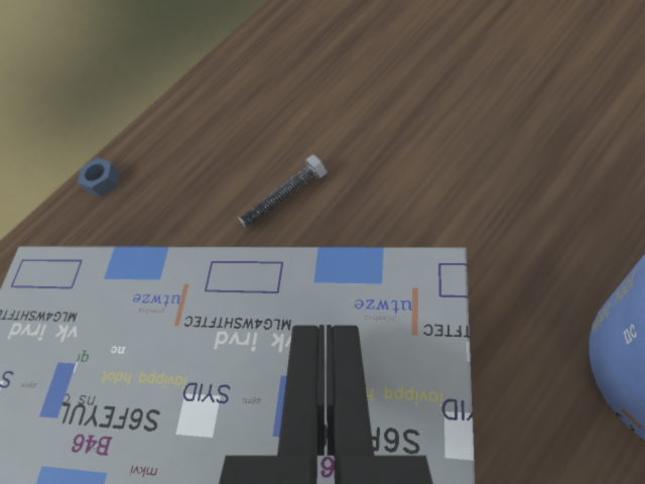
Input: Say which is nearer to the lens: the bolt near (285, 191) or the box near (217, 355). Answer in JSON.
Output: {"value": "box"}
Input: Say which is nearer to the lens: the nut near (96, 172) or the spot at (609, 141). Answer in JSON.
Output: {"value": "spot at (609, 141)"}
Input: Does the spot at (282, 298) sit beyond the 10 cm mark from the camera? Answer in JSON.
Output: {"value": true}
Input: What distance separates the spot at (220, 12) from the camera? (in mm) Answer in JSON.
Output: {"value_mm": 1908}
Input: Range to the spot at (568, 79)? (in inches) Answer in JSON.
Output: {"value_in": 11.0}
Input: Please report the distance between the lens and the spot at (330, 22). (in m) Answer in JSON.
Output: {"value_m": 0.338}
